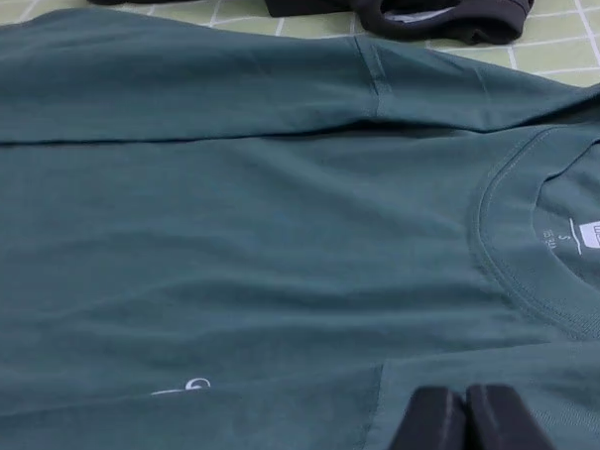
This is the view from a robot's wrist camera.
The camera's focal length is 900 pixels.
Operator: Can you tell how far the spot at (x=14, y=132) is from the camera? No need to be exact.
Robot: 50cm
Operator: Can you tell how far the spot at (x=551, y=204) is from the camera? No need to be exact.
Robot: 38cm
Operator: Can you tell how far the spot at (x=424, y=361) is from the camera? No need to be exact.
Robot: 32cm
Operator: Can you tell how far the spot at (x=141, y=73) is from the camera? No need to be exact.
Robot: 49cm
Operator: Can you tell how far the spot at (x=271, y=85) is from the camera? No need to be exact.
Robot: 48cm
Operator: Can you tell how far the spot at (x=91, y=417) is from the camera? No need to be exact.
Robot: 33cm
